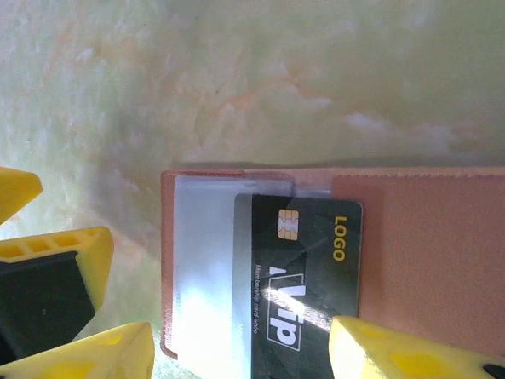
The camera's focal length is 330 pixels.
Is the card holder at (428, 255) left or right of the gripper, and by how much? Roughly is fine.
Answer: right: 6 centimeters
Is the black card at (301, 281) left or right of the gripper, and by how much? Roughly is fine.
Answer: right: 2 centimeters
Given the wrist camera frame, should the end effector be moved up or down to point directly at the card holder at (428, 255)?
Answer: up
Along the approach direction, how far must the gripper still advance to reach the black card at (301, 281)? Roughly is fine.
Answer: 3 centimeters
